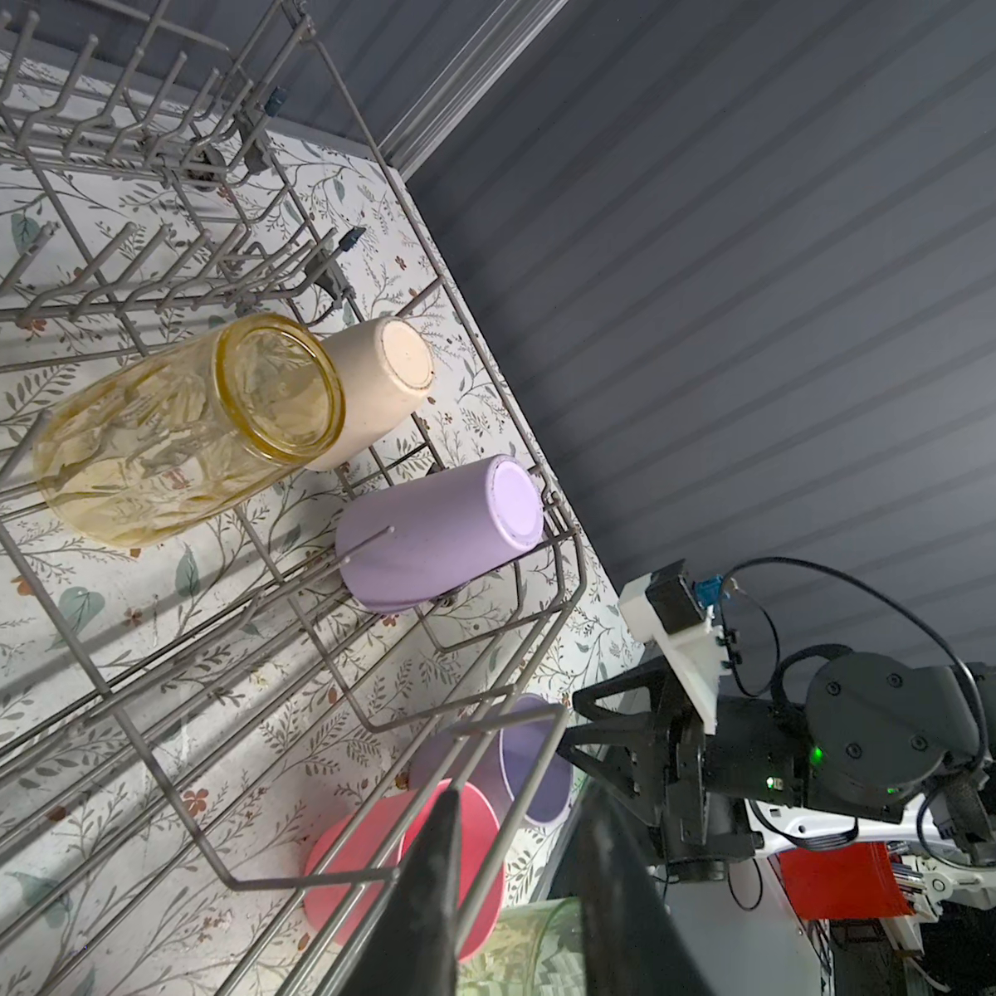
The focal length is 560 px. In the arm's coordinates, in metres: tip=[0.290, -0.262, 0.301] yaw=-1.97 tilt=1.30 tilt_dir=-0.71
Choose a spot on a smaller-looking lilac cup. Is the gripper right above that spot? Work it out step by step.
Smaller-looking lilac cup: at (500, 773)
Spot straight below the gripper: (32, 934)
Error right in the picture ≈ 0.186 m
Error up in the picture ≈ 0.079 m
Picture right, in the arm's axes = (cos(yaw), sin(yaw)) = (cos(-1.97), sin(-1.97)) = (-0.389, -0.921)
Picture up, in the arm's axes = (-sin(yaw), cos(yaw)) = (0.921, -0.389)
Move = error right * picture right + error up * picture up = 0.186 * (-0.389, -0.921) + 0.079 * (0.921, -0.389) = (0.000, -0.202) m
Target = tip + move = (0.290, -0.262) + (0.000, -0.202) = (0.290, -0.464) m
Distance to move = sqrt(0.000^2 + (-0.202)^2) = 0.202 m
Lined up (within 0.02 m)? 0.202 >= 0.02, so no
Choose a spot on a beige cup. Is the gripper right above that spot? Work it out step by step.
Beige cup: at (379, 350)
Spot straight below the gripper: (32, 934)
Error right in the picture ≈ 0.019 m
Error up in the picture ≈ 0.262 m
Picture right, in the arm's axes = (cos(yaw), sin(yaw)) = (cos(-1.97), sin(-1.97)) = (-0.389, -0.921)
Picture up, in the arm's axes = (-sin(yaw), cos(yaw)) = (0.921, -0.389)
Move = error right * picture right + error up * picture up = 0.019 * (-0.389, -0.921) + 0.262 * (0.921, -0.389) = (0.234, -0.119) m
Target = tip + move = (0.290, -0.262) + (0.234, -0.119) = (0.524, -0.381) m
Distance to move = sqrt(0.234^2 + (-0.119)^2) = 0.263 m
Lined up (within 0.02 m)? 0.263 >= 0.02, so no
